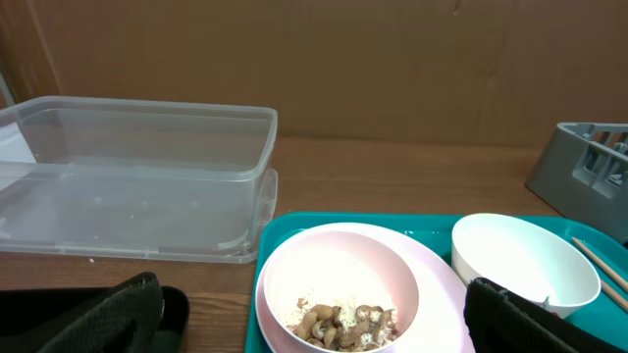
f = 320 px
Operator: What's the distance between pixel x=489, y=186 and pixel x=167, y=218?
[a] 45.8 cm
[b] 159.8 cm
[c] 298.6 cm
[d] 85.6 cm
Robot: [a] 45.8 cm
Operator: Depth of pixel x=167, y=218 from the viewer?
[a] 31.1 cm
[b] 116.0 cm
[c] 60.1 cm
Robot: [a] 31.1 cm
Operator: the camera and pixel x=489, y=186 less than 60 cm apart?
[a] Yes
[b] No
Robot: [a] Yes
